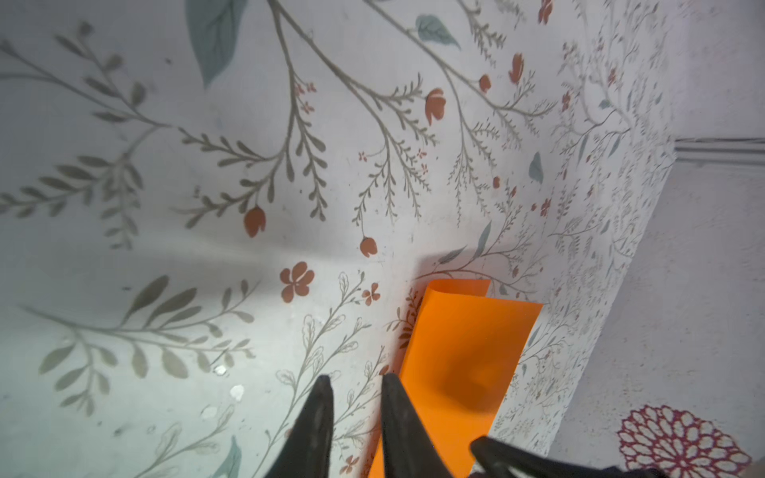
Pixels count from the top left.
Q: Compared with the spot now at the image centre, does the white fleck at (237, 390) slip out of the picture later or earlier when the camera turns left?
A: Later
Q: If horizontal pixel positions are counted from the image's right edge, is the white fleck's value larger or smaller than the gripper's?
A: Larger
